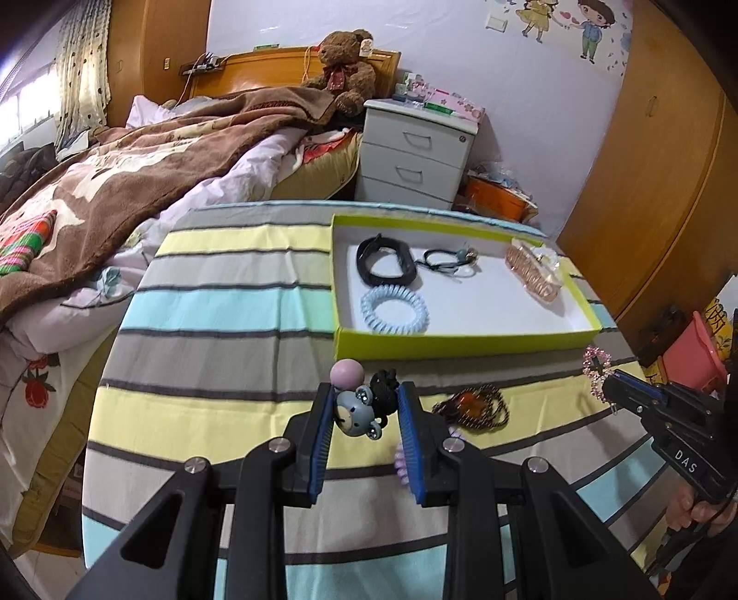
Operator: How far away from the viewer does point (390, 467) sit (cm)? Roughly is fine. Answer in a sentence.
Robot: The depth of point (390, 467) is 15 cm.
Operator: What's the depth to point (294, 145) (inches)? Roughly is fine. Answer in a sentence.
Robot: Along the camera's viewing axis, point (294, 145) is 29 in out.
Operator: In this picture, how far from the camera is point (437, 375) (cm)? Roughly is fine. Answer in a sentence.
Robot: From the lens, point (437, 375) is about 20 cm away.
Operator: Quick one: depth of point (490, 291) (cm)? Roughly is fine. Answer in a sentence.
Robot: The depth of point (490, 291) is 27 cm.
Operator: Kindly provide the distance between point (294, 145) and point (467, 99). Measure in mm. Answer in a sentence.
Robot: The Euclidean distance from point (294, 145) to point (467, 99) measures 876 mm.
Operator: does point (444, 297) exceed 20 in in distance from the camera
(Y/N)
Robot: N.
